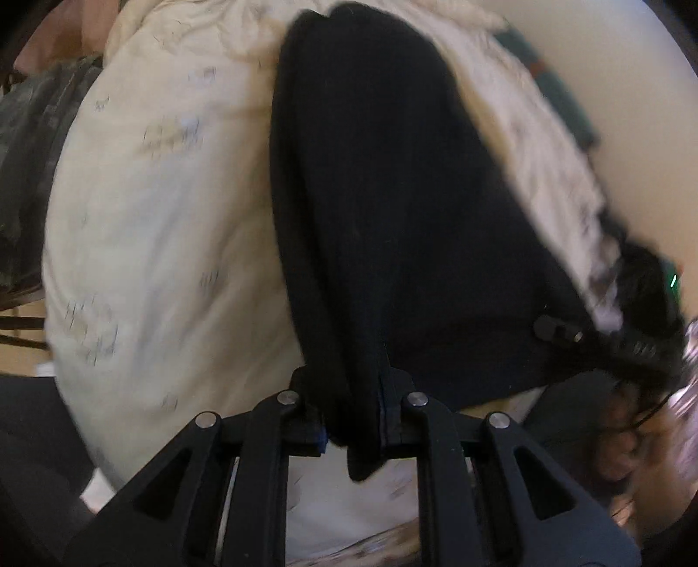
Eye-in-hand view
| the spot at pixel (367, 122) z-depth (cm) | 19.1 |
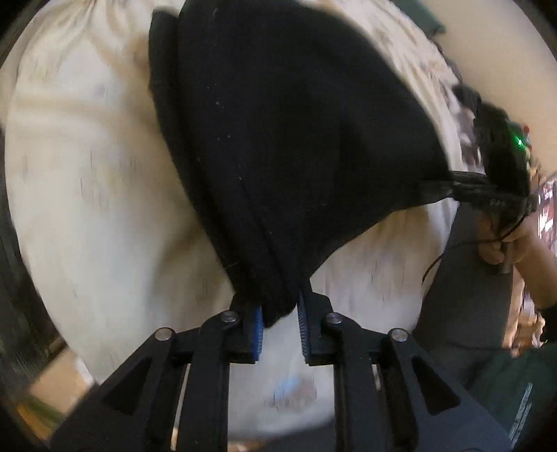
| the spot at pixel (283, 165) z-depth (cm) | 16.5 |
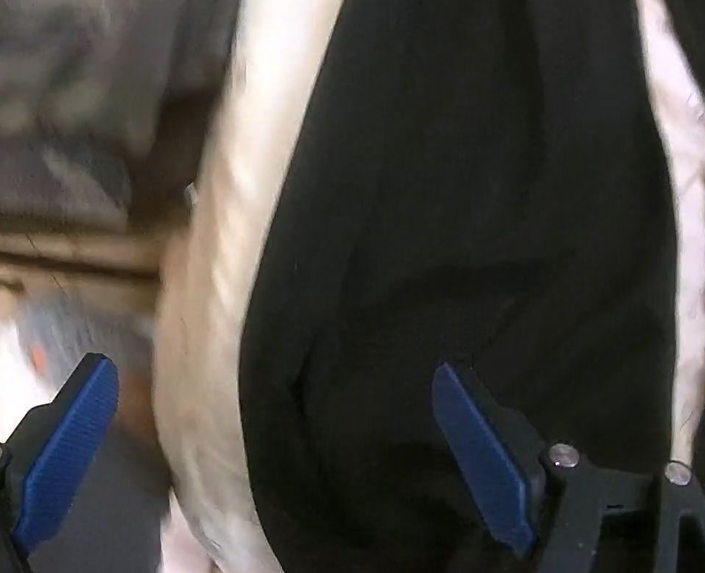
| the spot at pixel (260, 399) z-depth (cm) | 19.3 |
